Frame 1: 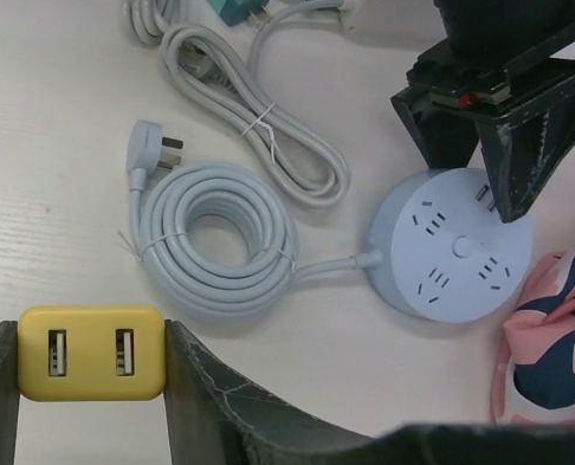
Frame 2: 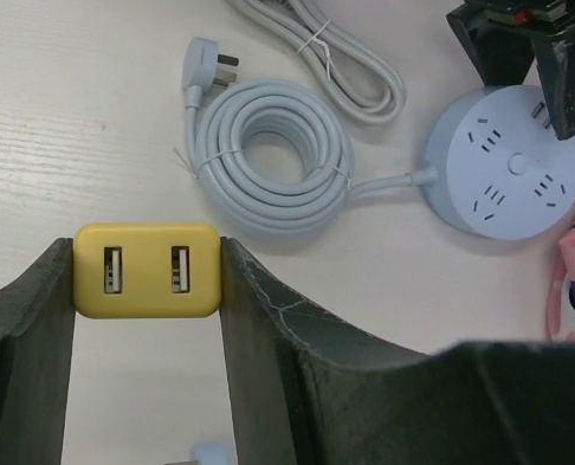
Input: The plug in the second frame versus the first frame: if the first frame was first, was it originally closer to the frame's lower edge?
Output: Yes.
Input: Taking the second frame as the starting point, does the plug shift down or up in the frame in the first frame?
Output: Down.
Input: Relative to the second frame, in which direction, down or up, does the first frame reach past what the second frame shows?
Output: Up.
